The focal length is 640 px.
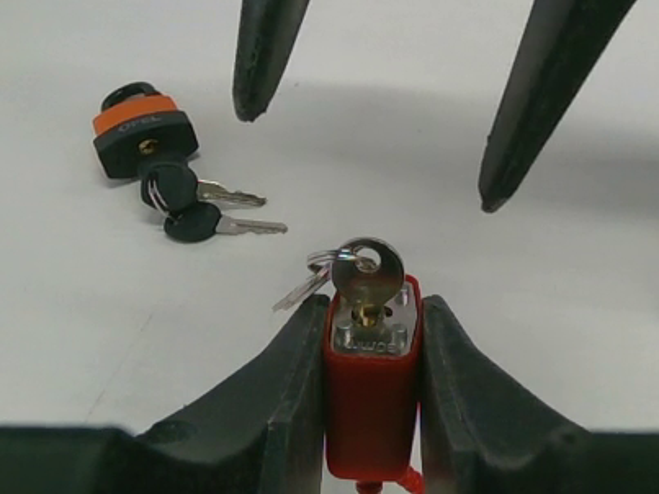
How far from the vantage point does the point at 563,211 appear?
0.267 m

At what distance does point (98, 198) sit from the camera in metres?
0.316

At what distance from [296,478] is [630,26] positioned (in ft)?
1.224

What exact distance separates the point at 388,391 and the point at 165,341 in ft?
0.492

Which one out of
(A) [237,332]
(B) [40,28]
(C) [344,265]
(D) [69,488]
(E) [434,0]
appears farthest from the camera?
(B) [40,28]

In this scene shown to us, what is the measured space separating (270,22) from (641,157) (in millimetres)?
236

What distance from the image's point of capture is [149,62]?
0.406 meters

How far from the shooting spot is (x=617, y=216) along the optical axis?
0.261 m

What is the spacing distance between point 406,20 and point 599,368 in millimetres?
274

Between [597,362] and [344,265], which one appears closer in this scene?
[344,265]

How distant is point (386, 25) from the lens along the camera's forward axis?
1.323 ft

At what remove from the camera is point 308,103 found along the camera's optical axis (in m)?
0.350

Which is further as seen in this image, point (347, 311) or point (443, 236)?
point (443, 236)

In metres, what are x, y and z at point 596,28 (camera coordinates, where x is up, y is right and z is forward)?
(0.035, 0.042, 0.096)

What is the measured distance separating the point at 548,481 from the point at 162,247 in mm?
257

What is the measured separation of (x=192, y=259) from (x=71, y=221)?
70mm

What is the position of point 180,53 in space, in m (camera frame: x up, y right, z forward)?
(0.123, -0.094, 0.410)

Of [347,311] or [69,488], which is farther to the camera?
[347,311]

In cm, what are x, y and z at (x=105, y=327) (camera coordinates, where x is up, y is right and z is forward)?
(-3.1, -8.7, 25.7)

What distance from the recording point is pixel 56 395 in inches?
9.36

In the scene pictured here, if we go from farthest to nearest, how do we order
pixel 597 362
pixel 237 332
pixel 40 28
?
pixel 40 28 → pixel 237 332 → pixel 597 362

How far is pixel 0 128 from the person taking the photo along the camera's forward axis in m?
0.373

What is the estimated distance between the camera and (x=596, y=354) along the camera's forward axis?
21.6cm
